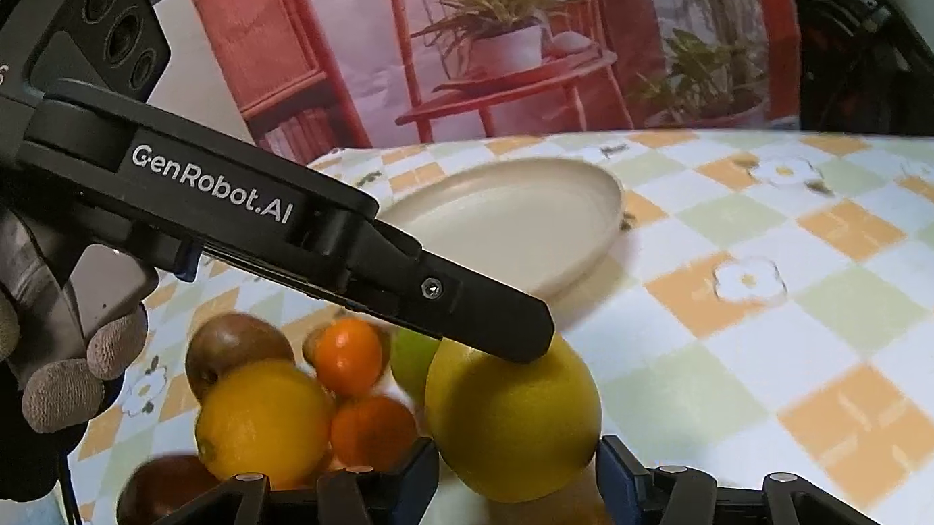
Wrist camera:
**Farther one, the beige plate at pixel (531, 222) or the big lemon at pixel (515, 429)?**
the beige plate

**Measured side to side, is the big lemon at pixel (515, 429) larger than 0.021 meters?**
yes

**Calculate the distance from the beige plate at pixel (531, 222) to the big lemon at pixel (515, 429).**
roughly 23.4 centimeters

